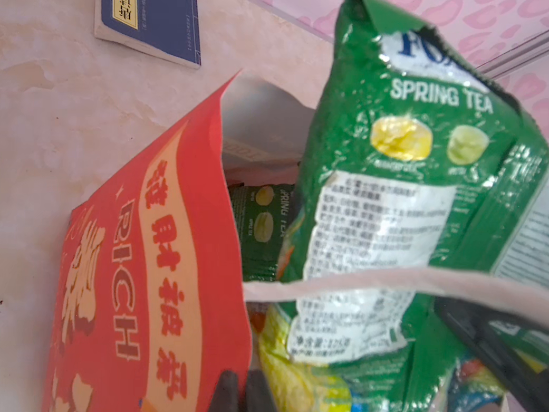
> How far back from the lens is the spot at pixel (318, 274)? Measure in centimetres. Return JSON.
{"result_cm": 11.2}
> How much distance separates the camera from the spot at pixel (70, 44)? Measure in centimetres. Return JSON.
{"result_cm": 34.5}
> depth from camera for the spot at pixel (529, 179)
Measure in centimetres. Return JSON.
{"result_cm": 12.6}
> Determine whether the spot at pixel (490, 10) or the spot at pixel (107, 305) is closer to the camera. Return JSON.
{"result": "spot at pixel (107, 305)"}
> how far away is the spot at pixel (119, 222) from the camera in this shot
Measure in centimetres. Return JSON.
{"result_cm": 15.5}
